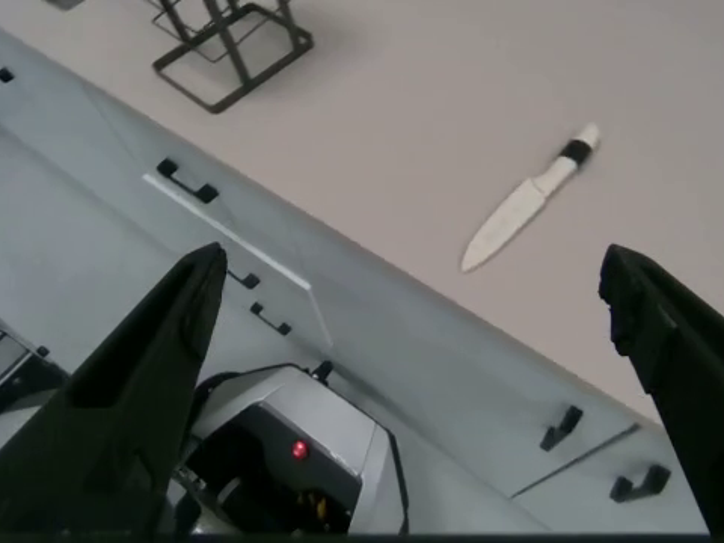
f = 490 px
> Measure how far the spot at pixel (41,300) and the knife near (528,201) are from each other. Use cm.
135.0 cm
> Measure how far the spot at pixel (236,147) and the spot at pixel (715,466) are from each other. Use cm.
47.9 cm
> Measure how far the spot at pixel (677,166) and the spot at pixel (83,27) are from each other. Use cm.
67.2 cm
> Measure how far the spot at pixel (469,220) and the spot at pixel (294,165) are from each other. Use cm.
17.4 cm
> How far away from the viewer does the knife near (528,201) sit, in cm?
41.6 cm
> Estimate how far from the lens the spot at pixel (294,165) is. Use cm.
47.5 cm
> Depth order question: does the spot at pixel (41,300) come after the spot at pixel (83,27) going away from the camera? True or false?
True
